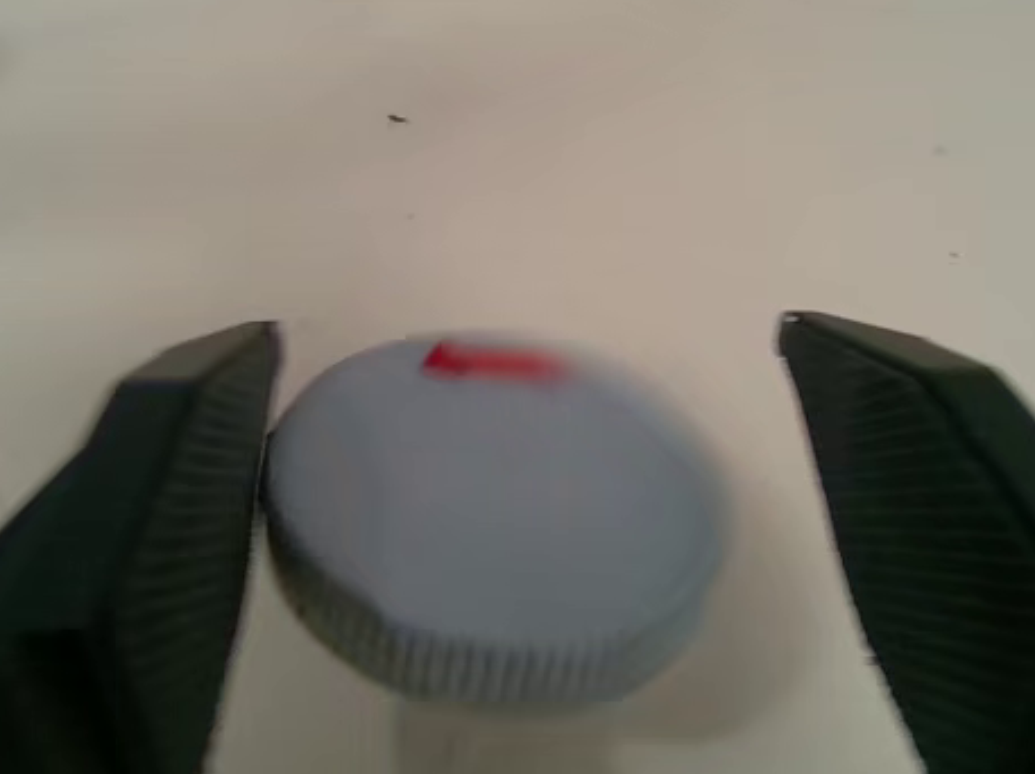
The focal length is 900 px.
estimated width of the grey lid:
4.4 centimetres.
